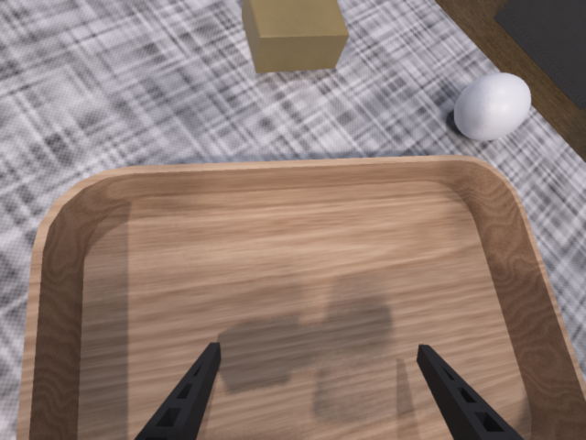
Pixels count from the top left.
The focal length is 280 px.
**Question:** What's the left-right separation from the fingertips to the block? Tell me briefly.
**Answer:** 13 mm left, more or less.

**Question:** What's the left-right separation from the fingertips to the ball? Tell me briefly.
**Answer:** 111 mm right, more or less.

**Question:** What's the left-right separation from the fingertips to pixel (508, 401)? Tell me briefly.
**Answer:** 110 mm right, more or less.

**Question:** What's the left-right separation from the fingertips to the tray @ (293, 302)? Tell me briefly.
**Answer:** 12 mm left, more or less.

